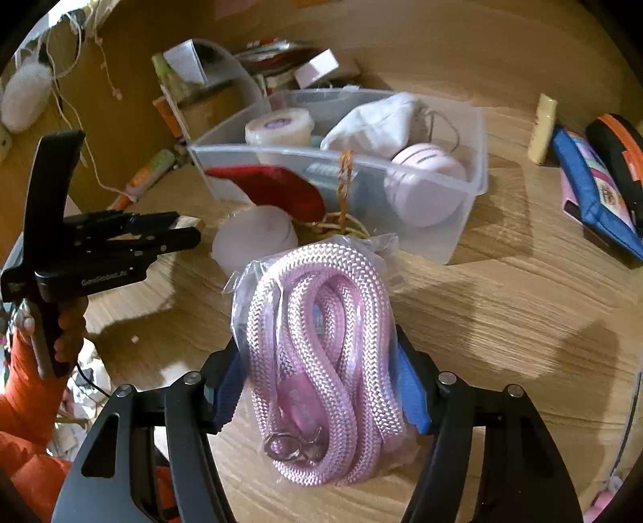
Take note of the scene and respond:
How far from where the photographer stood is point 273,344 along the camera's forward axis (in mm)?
103

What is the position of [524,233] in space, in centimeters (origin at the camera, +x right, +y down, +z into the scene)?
(18.6, -3.0, 16.4)

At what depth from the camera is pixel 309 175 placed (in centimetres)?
16.5

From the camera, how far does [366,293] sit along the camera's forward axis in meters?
0.10

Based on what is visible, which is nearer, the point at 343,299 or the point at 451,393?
the point at 451,393

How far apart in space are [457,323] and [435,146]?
4.75 inches

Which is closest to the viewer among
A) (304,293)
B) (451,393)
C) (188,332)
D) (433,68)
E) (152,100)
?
(451,393)

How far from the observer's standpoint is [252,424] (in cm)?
12.3

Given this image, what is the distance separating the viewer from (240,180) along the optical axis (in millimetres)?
144

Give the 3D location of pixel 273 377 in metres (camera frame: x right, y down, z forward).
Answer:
(-0.019, 0.047, 0.097)

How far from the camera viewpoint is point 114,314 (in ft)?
0.64

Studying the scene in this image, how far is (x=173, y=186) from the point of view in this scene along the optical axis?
1.077ft

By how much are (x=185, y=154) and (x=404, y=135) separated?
1.302ft

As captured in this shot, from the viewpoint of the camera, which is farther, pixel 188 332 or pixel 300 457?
pixel 188 332

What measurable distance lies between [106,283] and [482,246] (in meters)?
0.27

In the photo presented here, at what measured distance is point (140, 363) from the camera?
0.16m

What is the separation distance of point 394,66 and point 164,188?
1.330 ft
